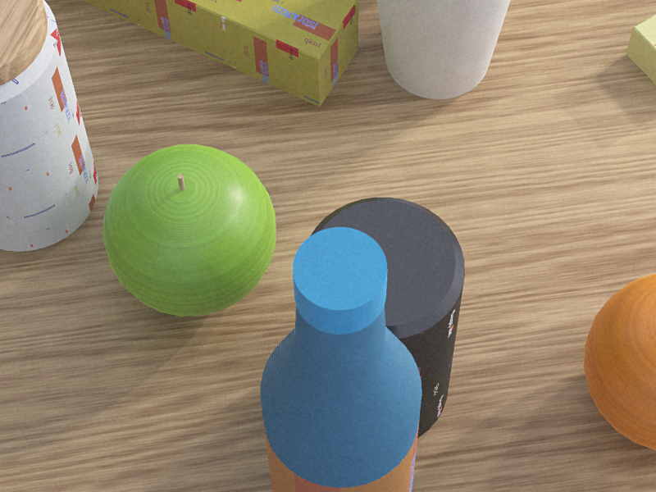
Looking through the camera, the bottle at (340, 377) is about 50 cm away.
In camera coordinates, the spot at (155, 348) has a depth of 71 cm.
From the viewpoint of this photo, the spot at (72, 104) is 68 cm away.
Between the spot at (387, 427) and the spot at (91, 107), the one lying at greater depth is the spot at (91, 107).
As far as I can tell, the spot at (38, 34) is 62 cm from the camera.
Relative to the camera, the spot at (96, 184) sits at a depth of 74 cm.
